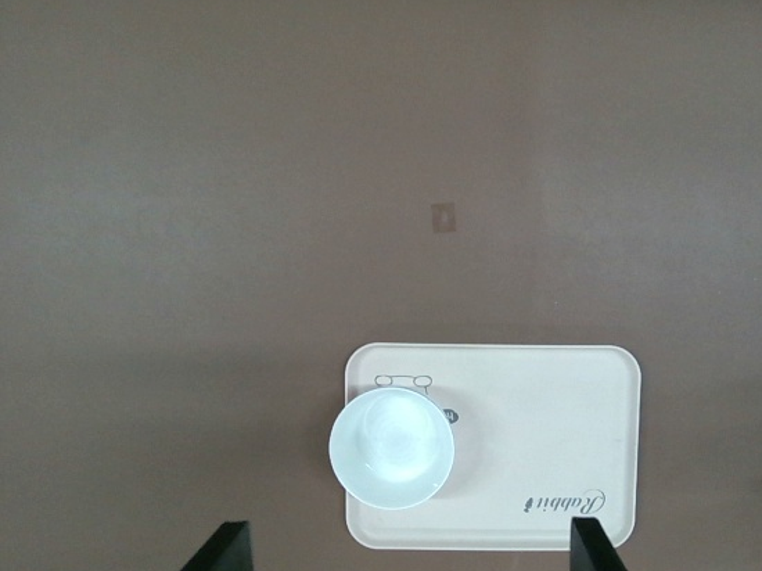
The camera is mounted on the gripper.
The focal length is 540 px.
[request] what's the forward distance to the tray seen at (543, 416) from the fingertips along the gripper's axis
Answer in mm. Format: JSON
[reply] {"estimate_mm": 395}
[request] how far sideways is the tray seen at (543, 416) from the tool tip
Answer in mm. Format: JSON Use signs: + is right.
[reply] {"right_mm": 110}
